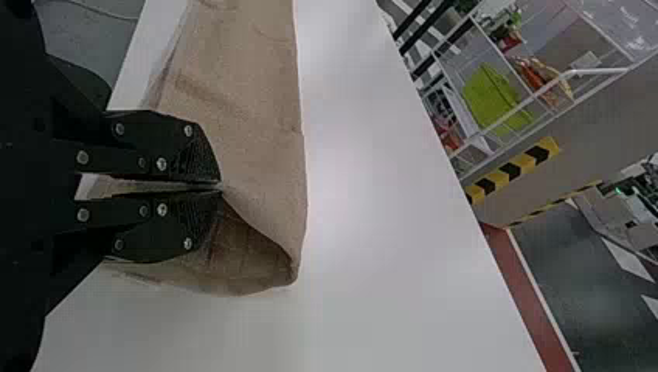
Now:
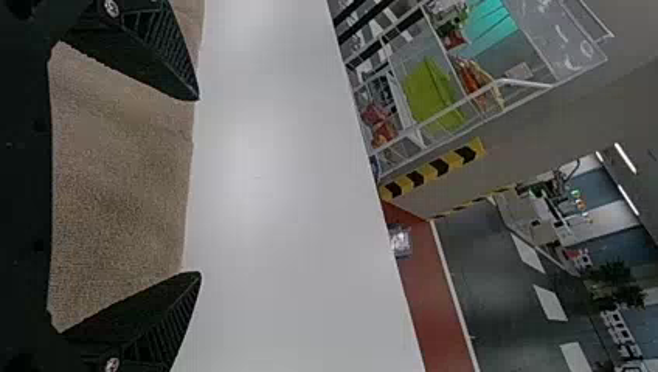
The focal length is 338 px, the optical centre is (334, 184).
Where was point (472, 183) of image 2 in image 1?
[549, 184]
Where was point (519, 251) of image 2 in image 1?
[615, 258]
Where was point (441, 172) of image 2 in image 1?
[513, 176]
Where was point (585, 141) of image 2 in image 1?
out of view
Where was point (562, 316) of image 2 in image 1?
out of view
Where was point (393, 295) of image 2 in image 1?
[500, 279]
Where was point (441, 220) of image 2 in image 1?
[518, 228]
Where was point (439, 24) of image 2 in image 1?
[492, 29]
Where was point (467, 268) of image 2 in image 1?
[557, 278]
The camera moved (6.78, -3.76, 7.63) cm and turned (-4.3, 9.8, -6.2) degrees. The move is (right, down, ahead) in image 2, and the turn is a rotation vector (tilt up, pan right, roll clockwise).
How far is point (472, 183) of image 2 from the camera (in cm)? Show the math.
In image 1: (549, 184)
Lens distortion: small
Corrected for the turn = (549, 184) rotated by (4.3, -9.8, 6.2) degrees = (475, 178)
Disparity in y = 178 - 183 = -5 px, too small to triangulate
Depth by eye ≈ 253.4 cm
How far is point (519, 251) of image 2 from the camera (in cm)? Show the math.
In image 1: (615, 258)
Lens distortion: small
Corrected for the turn = (615, 258) rotated by (4.3, -9.8, 6.2) degrees = (519, 248)
Disparity in y = 248 - 251 = -3 px, too small to triangulate
Depth by eye ≈ 613.6 cm
